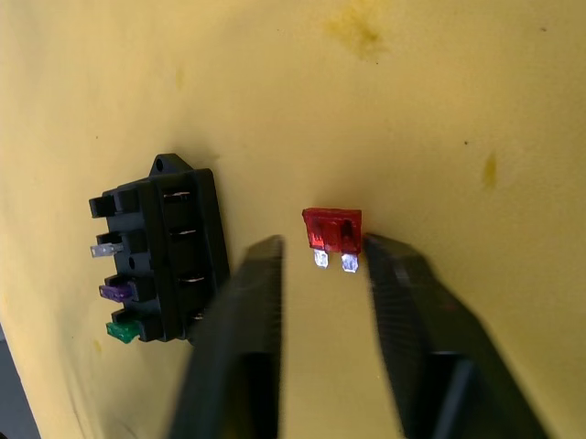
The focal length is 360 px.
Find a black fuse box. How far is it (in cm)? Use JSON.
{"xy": [163, 238], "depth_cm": 13.5}
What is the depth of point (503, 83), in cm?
7.5
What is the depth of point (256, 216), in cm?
13.0
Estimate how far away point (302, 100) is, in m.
0.107
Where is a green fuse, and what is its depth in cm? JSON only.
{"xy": [124, 331], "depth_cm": 13.9}
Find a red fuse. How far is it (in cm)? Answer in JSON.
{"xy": [332, 228], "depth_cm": 10.1}
